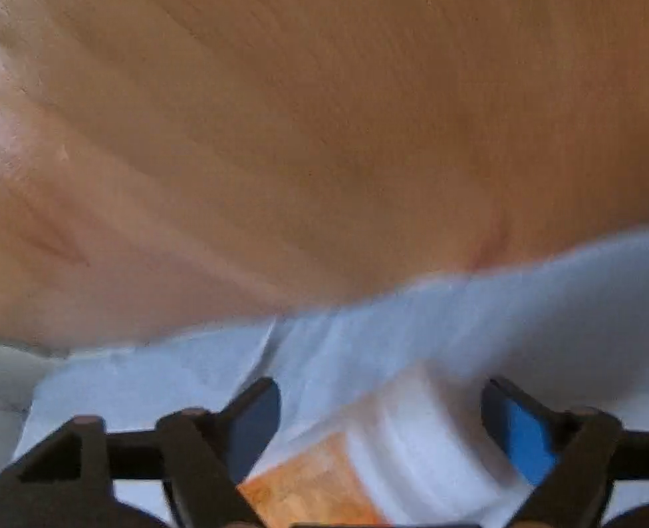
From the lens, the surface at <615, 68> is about 77 millimeters away.
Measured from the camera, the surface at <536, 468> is 88 millimeters away.
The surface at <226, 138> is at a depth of 109 millimeters.
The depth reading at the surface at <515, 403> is 102 millimeters.
